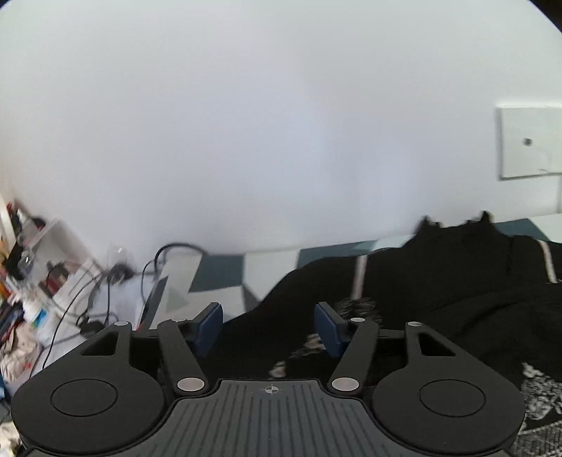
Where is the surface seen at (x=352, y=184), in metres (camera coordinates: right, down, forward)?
(0.103, -0.072, 0.306)

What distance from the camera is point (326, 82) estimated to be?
23.3cm

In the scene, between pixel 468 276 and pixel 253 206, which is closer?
pixel 468 276

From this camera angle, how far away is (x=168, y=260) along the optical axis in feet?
1.63

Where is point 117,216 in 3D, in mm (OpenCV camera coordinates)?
(-307, -57, 477)

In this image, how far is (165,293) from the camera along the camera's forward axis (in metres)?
0.43

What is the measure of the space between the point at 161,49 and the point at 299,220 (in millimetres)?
298

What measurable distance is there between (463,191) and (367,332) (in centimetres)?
28.7

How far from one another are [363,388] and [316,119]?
10.73 inches

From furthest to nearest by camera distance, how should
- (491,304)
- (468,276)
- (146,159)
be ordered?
(146,159), (468,276), (491,304)

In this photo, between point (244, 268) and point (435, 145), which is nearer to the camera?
point (435, 145)

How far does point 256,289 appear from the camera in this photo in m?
0.35

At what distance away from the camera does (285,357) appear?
0.25 metres

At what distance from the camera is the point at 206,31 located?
21.7 cm

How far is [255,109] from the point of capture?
10.79 inches

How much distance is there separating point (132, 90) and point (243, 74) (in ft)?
0.55

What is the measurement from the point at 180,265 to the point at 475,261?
457mm

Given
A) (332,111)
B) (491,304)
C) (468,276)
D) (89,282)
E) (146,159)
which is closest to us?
(491,304)

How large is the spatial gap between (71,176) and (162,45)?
1.214 feet

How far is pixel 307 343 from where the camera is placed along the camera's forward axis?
0.25 meters

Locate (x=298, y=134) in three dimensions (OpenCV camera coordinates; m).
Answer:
(0.034, -0.124, 0.283)

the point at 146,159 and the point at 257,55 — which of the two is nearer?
the point at 257,55

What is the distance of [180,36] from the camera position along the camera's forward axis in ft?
0.74
